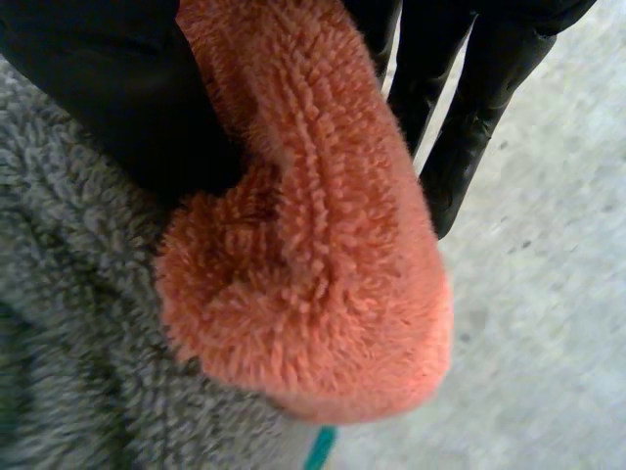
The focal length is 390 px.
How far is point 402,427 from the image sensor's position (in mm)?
479

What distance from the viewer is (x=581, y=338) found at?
46.7 cm

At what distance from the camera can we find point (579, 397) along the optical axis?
45.9 cm

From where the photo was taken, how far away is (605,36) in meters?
0.511

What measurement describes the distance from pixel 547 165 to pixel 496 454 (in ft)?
1.205

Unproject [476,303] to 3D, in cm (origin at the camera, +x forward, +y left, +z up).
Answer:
(48.7, -21.2, -9.0)

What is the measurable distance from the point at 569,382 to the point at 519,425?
0.080 meters

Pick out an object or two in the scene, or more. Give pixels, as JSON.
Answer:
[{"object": "folded orange fleece cloth", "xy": [314, 283]}]

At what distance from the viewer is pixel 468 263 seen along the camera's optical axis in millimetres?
495

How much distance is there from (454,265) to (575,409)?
218 mm

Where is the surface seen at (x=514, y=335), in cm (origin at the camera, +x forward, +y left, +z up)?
(47.7, -25.6, -12.9)

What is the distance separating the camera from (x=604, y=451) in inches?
17.64

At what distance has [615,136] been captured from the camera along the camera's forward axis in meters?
0.493

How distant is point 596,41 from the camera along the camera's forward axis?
512mm

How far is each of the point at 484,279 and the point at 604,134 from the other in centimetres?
24.6
